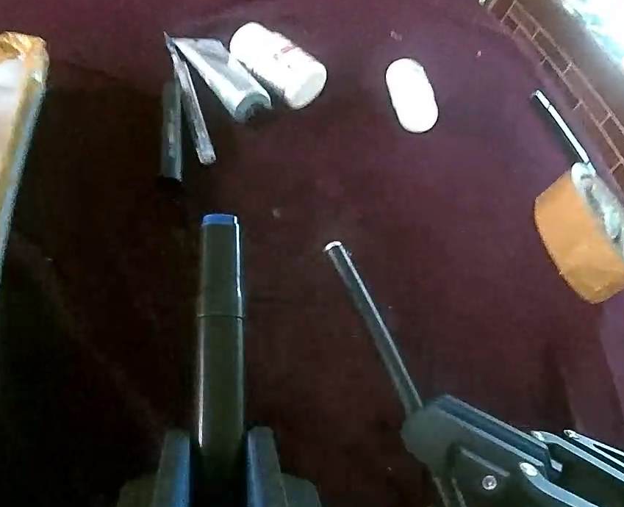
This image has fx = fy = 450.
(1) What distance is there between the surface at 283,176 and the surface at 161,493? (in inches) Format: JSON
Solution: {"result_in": 7.6}
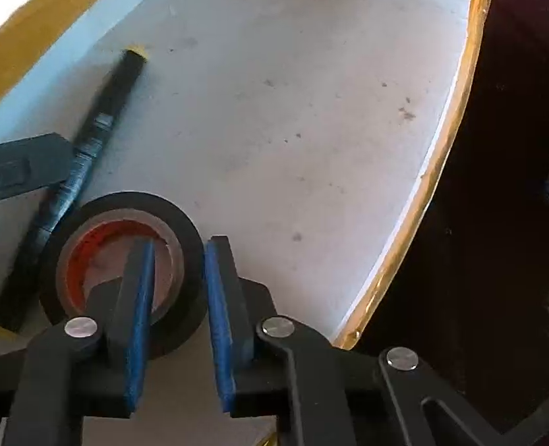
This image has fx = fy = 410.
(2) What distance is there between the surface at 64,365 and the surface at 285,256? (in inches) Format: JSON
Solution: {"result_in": 3.6}
